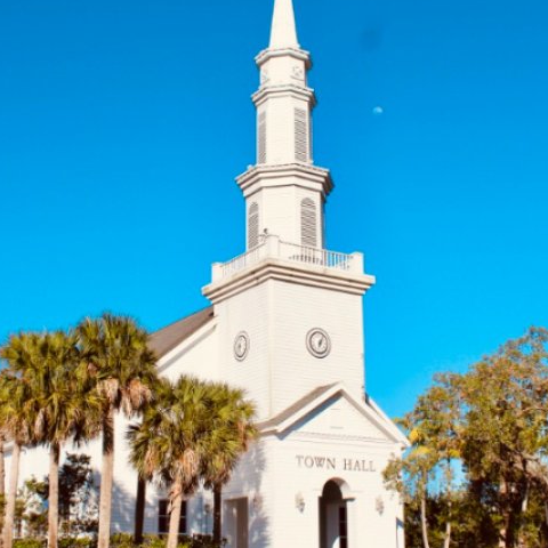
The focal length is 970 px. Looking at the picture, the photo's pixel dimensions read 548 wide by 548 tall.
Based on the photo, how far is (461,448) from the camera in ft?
108

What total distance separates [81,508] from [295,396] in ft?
28.3

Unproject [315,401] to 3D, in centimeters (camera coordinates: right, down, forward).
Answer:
(147, 448, 3416)

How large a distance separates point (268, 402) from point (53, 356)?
9.04 meters

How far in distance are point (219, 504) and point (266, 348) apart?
664cm

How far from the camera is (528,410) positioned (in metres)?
31.7

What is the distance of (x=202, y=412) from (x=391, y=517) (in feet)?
34.1

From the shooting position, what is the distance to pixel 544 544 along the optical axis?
39195mm

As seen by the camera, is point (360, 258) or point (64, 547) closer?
point (64, 547)

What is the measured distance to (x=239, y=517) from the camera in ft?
117

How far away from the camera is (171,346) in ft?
123

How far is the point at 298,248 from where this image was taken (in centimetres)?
3733

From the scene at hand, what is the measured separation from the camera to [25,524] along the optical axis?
3411 centimetres

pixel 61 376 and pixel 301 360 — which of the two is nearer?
pixel 61 376

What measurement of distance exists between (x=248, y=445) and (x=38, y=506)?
8.75 m

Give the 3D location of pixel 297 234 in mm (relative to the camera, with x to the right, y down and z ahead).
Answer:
(908, -1528, 37737)

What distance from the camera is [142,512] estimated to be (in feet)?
100

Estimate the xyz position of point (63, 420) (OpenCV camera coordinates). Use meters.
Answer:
(-6.03, 4.20, 27.77)

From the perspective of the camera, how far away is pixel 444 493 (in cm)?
4237

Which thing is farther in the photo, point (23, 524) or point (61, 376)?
point (23, 524)

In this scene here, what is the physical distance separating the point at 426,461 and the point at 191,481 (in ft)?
30.2
